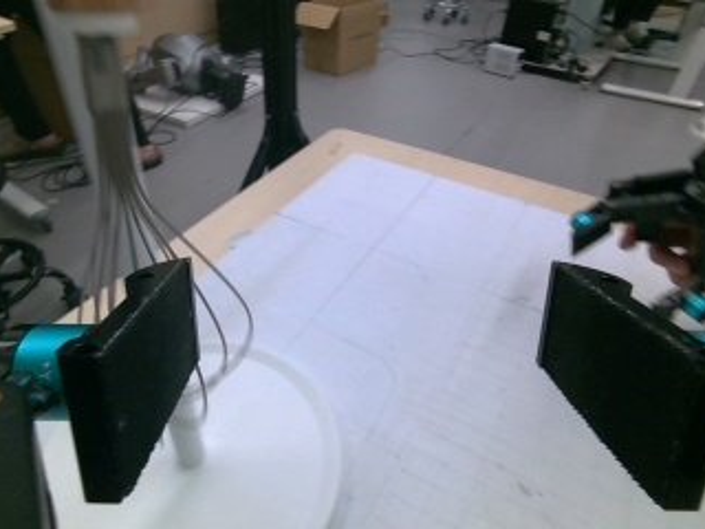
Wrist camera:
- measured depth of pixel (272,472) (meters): 0.32
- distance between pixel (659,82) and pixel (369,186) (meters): 3.38
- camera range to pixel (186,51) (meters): 2.37
